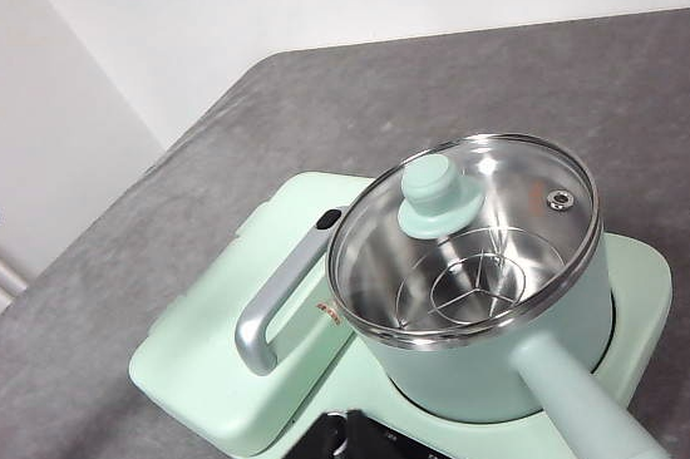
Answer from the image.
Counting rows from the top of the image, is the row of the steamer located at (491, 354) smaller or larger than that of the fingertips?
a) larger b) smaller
b)
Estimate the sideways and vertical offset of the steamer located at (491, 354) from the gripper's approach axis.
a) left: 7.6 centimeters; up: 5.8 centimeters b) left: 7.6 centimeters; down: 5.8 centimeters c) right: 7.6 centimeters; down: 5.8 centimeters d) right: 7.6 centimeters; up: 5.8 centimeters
c)
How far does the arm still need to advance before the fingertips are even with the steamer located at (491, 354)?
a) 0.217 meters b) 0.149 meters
b)
